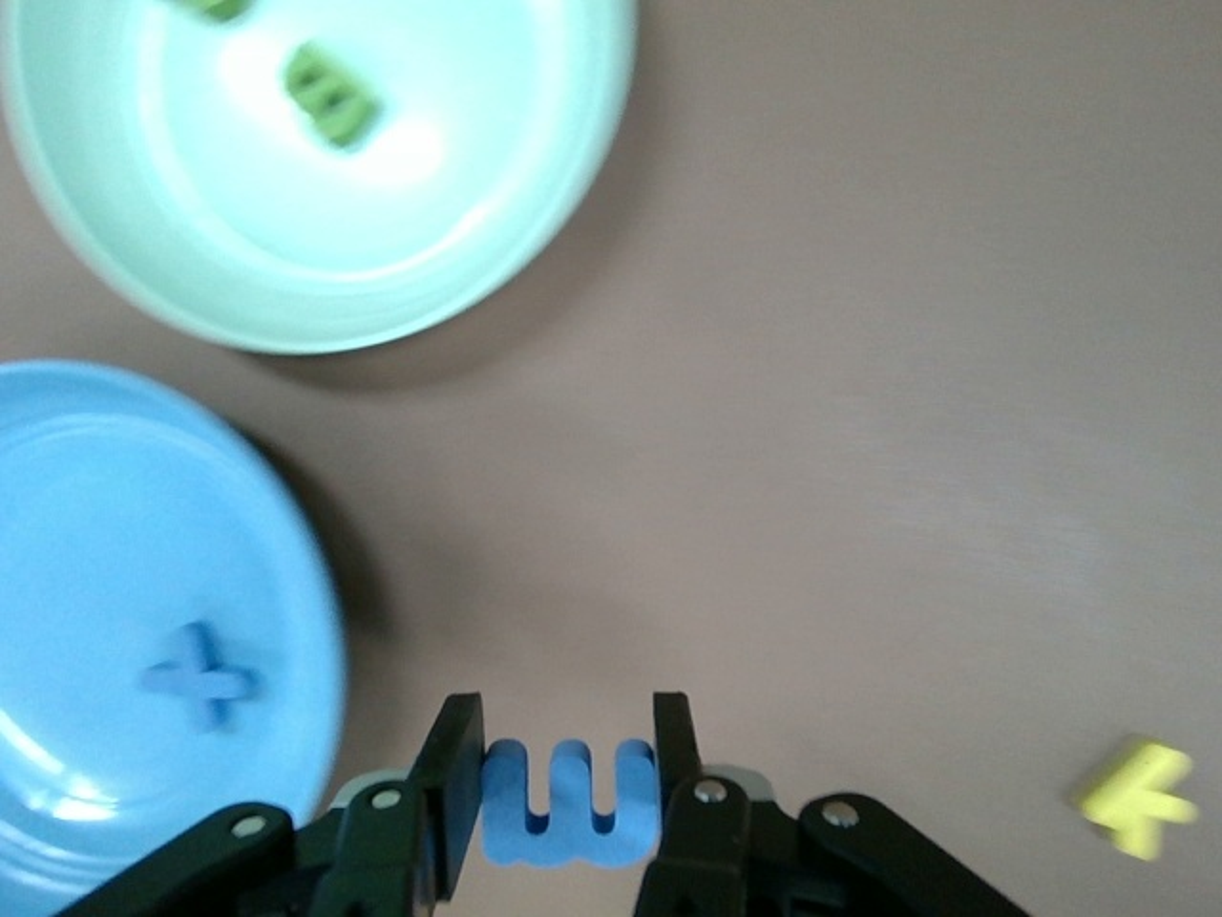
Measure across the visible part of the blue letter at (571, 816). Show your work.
Physical span ≈ 2.3 cm
Edge pixels: (571, 740), (571, 862)
Apparent span = 862 − 740 = 122 px
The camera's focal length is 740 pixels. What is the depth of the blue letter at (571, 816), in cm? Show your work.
Distance from the camera = focal length × physical span / apparent span = 740 × 2.3 / 122 = 14.0 cm
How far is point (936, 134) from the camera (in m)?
0.243
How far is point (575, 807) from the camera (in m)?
0.147
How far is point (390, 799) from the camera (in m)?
0.115
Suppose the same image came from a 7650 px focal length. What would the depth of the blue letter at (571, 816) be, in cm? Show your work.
Distance from the camera = focal length × physical span / apparent span = 7650 × 2.3 / 122 = 144.2 cm
